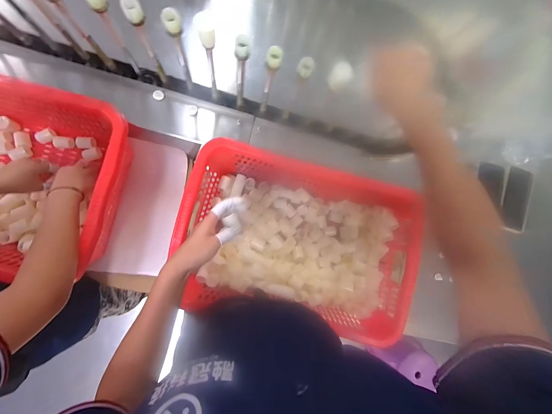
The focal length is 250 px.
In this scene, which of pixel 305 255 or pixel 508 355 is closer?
pixel 508 355

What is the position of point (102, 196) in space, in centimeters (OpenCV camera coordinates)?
(-32.8, -2.0, 46.8)

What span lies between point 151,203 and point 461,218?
0.670 meters

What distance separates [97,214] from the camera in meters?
0.464

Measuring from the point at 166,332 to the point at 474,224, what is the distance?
1.472 feet

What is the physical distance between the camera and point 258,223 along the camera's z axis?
2.166 ft

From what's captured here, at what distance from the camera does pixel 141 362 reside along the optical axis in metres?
0.366

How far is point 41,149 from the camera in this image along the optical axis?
0.629 metres

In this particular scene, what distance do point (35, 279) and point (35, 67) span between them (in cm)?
45.5

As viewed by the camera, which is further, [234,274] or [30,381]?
[30,381]

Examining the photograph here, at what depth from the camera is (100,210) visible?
0.469 meters

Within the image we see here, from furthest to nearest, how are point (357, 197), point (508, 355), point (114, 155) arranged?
point (357, 197)
point (114, 155)
point (508, 355)

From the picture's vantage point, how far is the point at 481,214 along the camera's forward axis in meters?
0.273

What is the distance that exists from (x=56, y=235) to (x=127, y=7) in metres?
0.453

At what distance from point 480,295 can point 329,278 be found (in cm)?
38.2

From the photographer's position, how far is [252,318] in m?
0.387

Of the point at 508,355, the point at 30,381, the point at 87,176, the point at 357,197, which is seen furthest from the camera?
the point at 30,381

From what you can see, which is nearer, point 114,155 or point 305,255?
point 114,155

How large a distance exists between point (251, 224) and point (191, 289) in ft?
0.690

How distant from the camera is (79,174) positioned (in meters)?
0.565

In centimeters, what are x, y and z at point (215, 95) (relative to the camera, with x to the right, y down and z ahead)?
(-12.6, -23.1, 51.2)

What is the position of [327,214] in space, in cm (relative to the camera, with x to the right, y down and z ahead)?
(14.9, 2.1, 71.4)

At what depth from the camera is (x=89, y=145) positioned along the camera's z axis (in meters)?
0.619
